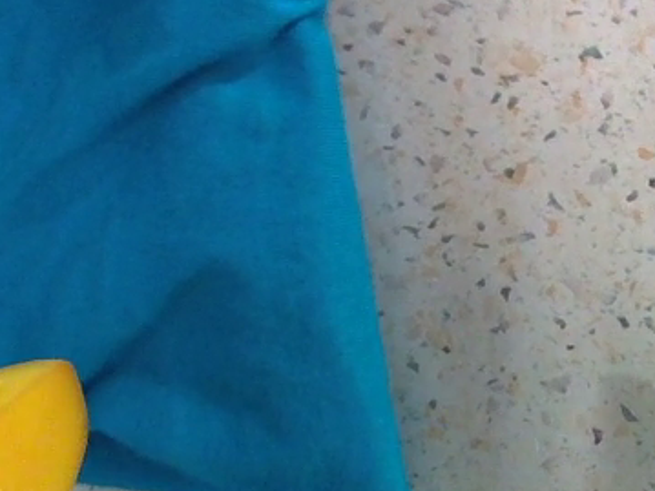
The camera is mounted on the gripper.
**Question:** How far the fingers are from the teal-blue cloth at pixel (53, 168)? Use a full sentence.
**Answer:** From the end effector fingertips to the teal-blue cloth it is 10.4 centimeters.

